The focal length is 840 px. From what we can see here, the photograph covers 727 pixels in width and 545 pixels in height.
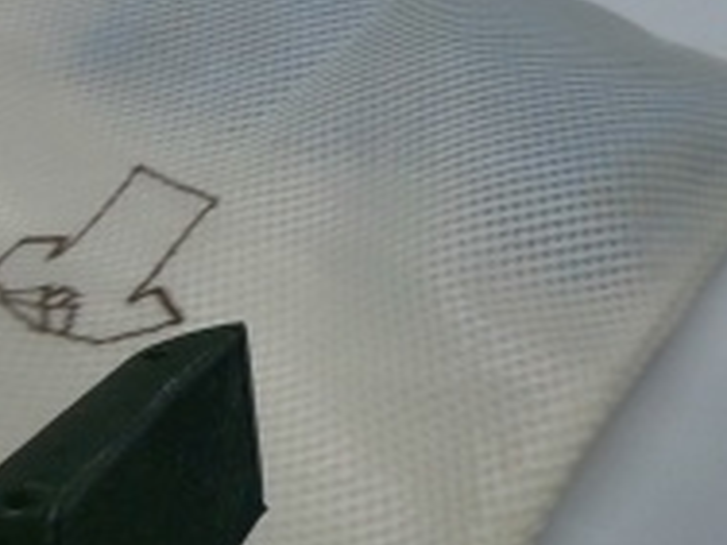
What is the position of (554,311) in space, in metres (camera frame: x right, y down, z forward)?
(0.051, 0.010, 0.218)

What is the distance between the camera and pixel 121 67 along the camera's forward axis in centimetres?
30.4

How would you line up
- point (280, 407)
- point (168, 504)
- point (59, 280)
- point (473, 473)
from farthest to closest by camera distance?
point (59, 280)
point (280, 407)
point (473, 473)
point (168, 504)

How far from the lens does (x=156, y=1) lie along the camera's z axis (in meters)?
0.315

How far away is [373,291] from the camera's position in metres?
0.235

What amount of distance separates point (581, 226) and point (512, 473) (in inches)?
2.95

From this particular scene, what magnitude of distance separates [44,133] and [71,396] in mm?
104

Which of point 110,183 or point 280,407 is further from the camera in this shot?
point 110,183

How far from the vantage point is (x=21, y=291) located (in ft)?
0.838

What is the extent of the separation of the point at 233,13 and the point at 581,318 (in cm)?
16.7

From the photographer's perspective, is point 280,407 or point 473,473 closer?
point 473,473

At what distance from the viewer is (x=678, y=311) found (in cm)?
23.3

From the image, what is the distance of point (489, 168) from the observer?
244mm

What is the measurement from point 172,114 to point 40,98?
1.75 inches

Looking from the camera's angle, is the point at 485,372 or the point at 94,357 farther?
the point at 94,357

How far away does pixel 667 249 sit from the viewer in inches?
9.14

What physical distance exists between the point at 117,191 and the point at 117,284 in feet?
0.119

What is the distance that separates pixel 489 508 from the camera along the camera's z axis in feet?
0.629

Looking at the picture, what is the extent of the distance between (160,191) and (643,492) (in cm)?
16.9

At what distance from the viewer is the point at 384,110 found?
268 mm

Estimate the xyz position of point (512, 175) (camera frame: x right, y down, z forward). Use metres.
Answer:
(0.043, -0.028, 0.240)

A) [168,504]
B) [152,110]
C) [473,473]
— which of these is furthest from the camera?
[152,110]

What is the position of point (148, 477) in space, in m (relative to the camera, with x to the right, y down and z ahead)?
(-0.018, 0.018, 0.079)
